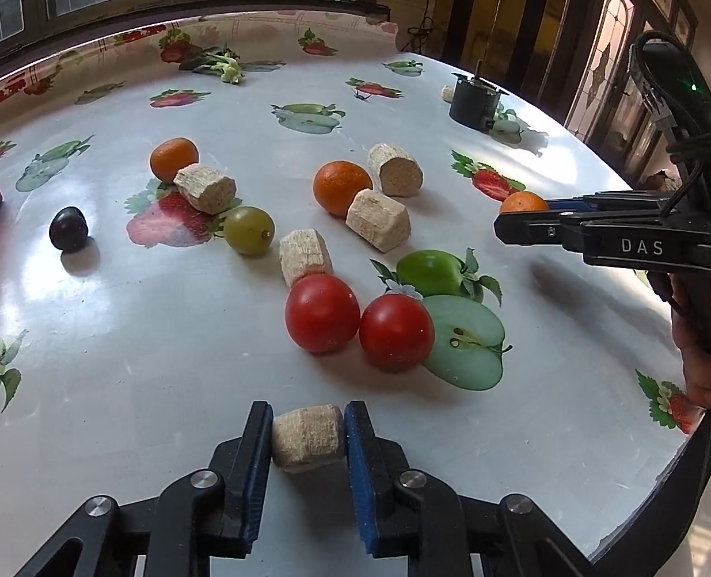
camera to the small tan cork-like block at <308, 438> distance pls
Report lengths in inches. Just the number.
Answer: 4.0
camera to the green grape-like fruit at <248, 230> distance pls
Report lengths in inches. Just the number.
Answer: 6.7
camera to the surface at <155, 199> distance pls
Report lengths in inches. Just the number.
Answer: 8.1
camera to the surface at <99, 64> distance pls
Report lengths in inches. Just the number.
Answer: 15.3
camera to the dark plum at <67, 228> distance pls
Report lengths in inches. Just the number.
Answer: 6.1
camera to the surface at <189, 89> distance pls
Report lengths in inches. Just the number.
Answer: 14.8
